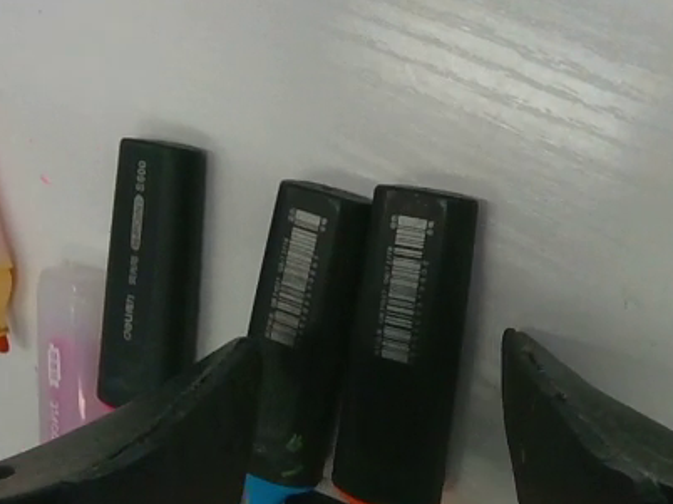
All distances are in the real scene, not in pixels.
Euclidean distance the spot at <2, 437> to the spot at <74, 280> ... 3.2 in
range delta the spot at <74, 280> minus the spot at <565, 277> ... 2.3 in
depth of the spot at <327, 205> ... 6.0 in
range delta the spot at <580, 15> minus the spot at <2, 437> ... -4.4 in
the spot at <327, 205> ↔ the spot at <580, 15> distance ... 2.6 in
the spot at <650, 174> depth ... 5.0 in
